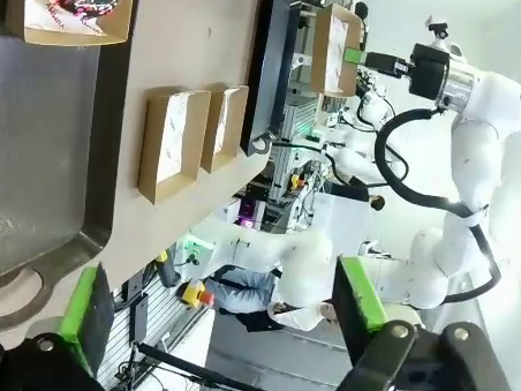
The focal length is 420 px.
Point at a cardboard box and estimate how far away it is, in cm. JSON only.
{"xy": [331, 73], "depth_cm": 63.3}
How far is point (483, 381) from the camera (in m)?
0.069
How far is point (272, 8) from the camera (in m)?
0.821
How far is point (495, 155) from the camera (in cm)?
58.0
